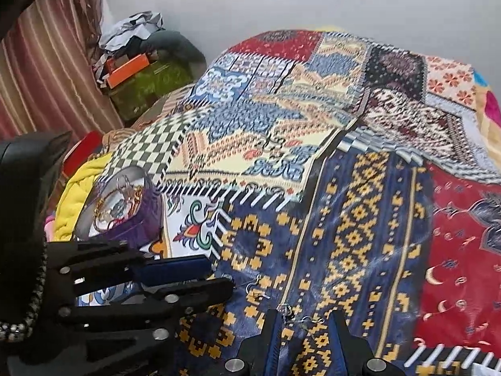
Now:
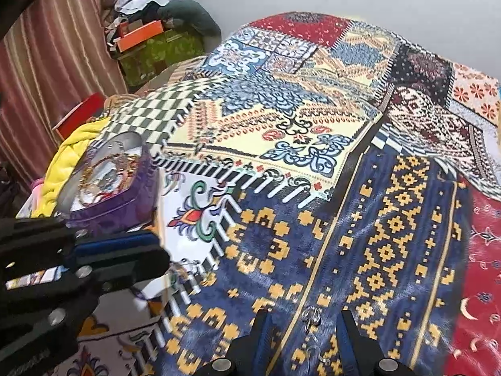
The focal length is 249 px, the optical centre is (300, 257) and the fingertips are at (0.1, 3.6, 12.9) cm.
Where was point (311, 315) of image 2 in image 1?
[295, 299]
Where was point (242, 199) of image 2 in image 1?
[230, 210]
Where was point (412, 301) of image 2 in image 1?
[382, 276]
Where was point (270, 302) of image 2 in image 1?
[261, 291]
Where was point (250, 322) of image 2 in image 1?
[244, 310]
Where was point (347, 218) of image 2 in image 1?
[317, 213]
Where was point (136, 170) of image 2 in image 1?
[141, 198]
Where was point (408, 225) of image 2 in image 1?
[371, 211]
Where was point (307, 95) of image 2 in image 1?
[281, 113]
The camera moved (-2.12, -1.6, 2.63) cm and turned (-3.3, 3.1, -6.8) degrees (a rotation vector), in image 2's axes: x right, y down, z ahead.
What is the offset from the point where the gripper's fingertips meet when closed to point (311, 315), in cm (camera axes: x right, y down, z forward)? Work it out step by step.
Match in image 1: (295, 299)
Lens distortion: small
Corrected for the turn = (295, 299) rotated by (3.3, -3.1, 6.8) degrees = (278, 283)
Parallax in x = 278 − 311 = -33 px
Pixels from centre = 278 − 300 = -22 px
Depth = (focal length × move right − pixels from centre × move ahead) / parallax = (249 × (-2.12) − (-22) × 2.63) / (-33) = (-527.88 − (-57.86)) / (-33) = -470.02 / (-33) = 14.2 cm
Right of the camera = (x − centre x) × depth / focal length = (311 − 300) × 14.2 / 249 = 0.6 cm
Down from the camera = (y − centre y) × depth / focal length = (315 − 257) × 14.2 / 249 = 3.3 cm
From the fingertips = (right, down, depth) − fingertips = (0.6, 3.3, 14.2) − (0.1, 3.6, 12.9) = (0.5, -0.3, 1.3) cm
Between the fingers? maybe
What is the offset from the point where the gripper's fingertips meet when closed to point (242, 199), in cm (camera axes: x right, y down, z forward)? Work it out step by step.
Match in image 1: (230, 210)
Lens distortion: small
Corrected for the turn = (230, 210) rotated by (3.3, -3.1, 6.8) degrees = (221, 185)
Parallax in x = 221 − 242 = -21 px
Pixels from centre = 221 − 300 = -79 px
Depth = (focal length × move right − pixels from centre × move ahead) / parallax = (249 × (-2.12) − (-79) × 2.63) / (-21) = (-527.88 − (-207.77)) / (-21) = -320.11 / (-21) = 15.2 cm
Right of the camera ≈ -3.7 cm
Down from the camera ≈ -3.7 cm
From the fingertips = (right, down, depth) − fingertips = (-3.7, -3.7, 15.2) − (0.1, 3.6, 12.9) = (-3.8, -7.3, 2.3) cm
Between the fingers? no
